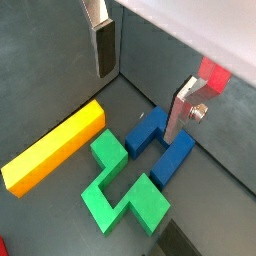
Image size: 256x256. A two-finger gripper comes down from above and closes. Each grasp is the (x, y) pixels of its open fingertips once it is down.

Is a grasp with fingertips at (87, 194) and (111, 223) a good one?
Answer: No

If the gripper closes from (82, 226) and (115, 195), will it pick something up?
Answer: Yes

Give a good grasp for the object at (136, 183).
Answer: [[88, 224], [111, 197]]

